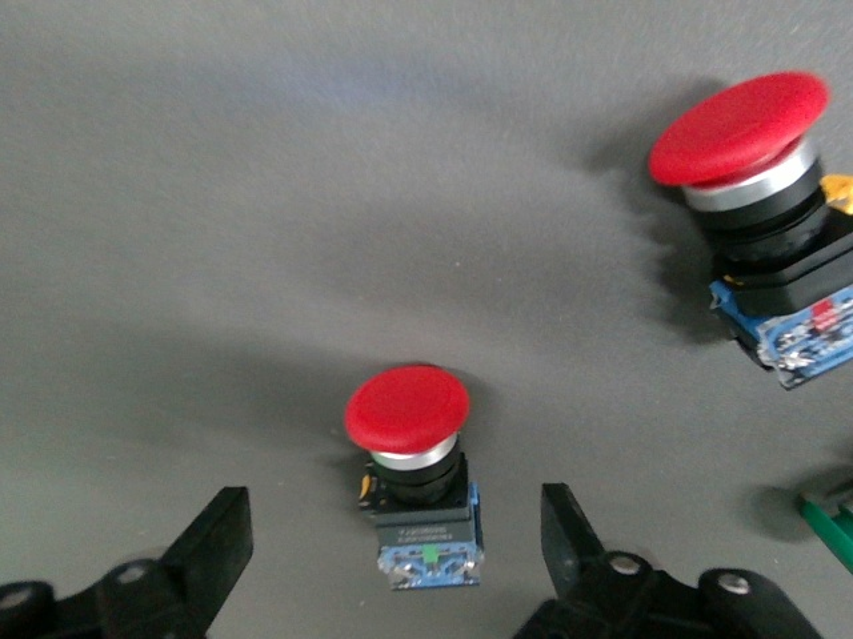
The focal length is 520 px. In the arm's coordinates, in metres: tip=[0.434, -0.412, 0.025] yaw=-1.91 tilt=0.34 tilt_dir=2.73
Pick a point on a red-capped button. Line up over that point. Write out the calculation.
Red-capped button: pixel (415, 477)
Spot straight below the gripper: (398, 516)
Error right in the picture ≈ 0.005 m
Error up in the picture ≈ 0.015 m
Picture right, in the arm's axes = (cos(yaw), sin(yaw)) = (cos(-1.91), sin(-1.91)) = (-0.333, -0.943)
Picture up, in the arm's axes = (-sin(yaw), cos(yaw)) = (0.943, -0.333)
Move = error right * picture right + error up * picture up = 0.005 * (-0.333, -0.943) + 0.015 * (0.943, -0.333) = (0.012, -0.010) m
Goal = tip + move = (0.434, -0.412) + (0.012, -0.010) = (0.446, -0.422) m
Distance to move = sqrt(0.012^2 + (-0.010)^2) = 0.016 m
Lined up to begin with (within 0.02 m)? 0.016 < 0.02, so yes
